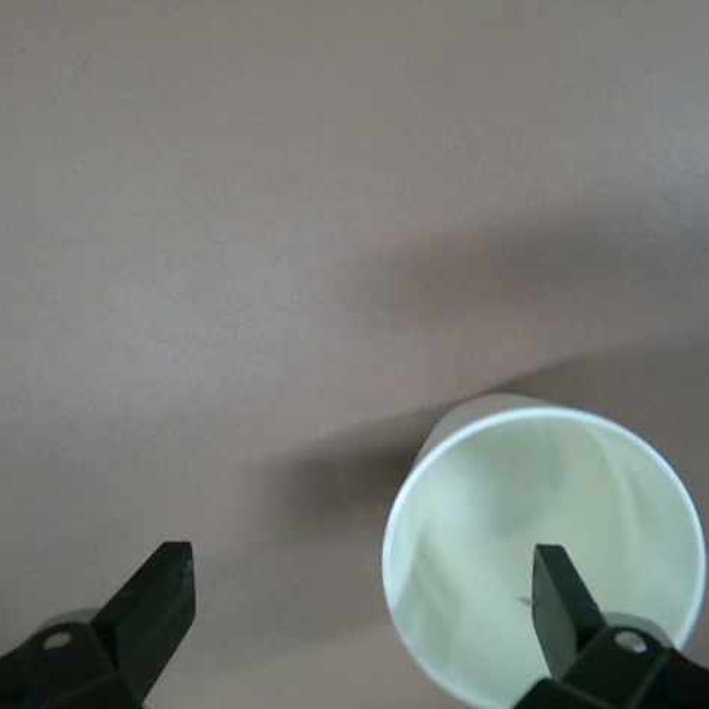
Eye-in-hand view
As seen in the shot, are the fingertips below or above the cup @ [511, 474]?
The fingertips appear below the cup @ [511, 474] in the shot.

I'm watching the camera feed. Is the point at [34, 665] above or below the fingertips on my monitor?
In the camera image, the point at [34, 665] is below the fingertips.

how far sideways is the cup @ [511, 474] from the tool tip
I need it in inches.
About 2.1 in right, I think.

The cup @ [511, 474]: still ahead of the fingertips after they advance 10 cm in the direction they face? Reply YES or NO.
NO

